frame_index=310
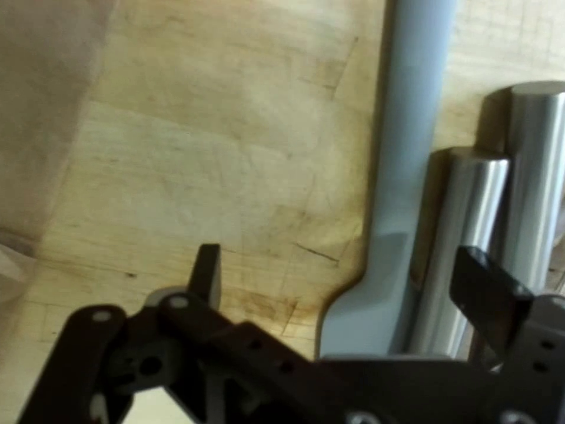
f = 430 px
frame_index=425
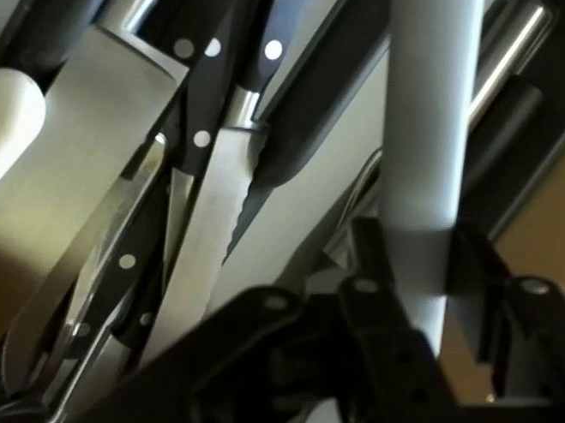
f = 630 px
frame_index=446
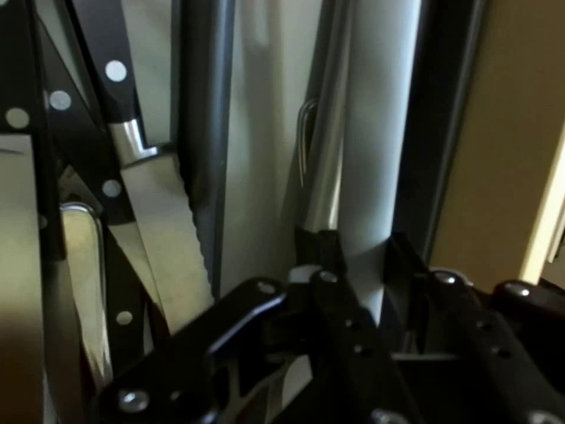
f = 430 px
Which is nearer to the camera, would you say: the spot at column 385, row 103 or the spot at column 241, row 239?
the spot at column 385, row 103

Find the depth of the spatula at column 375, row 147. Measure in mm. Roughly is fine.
approx. 146 mm

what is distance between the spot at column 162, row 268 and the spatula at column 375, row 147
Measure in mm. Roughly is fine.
approx. 113 mm

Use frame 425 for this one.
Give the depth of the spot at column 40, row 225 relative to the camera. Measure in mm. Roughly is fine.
approx. 250 mm

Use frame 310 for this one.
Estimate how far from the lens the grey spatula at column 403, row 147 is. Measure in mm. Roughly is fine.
approx. 168 mm

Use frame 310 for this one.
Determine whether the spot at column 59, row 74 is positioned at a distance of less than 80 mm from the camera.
no

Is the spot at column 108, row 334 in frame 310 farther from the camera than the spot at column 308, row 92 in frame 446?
no

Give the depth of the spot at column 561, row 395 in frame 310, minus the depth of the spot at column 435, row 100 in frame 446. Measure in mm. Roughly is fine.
-132 mm

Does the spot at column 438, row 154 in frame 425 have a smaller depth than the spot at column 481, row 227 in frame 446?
yes

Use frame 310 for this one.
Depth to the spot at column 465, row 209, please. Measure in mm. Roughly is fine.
approx. 177 mm

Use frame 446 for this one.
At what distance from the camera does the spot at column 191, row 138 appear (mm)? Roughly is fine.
approx. 192 mm

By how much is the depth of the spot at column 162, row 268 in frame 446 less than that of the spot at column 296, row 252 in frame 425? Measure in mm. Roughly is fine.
130 mm

